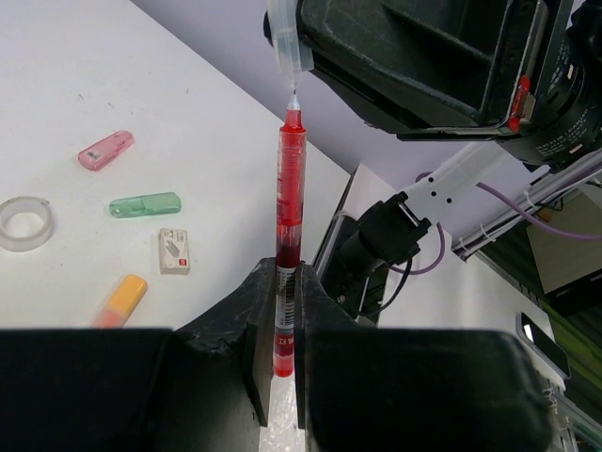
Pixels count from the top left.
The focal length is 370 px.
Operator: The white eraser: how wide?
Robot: roughly 3.1 centimetres
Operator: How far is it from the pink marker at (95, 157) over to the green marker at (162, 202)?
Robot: roughly 9.4 centimetres
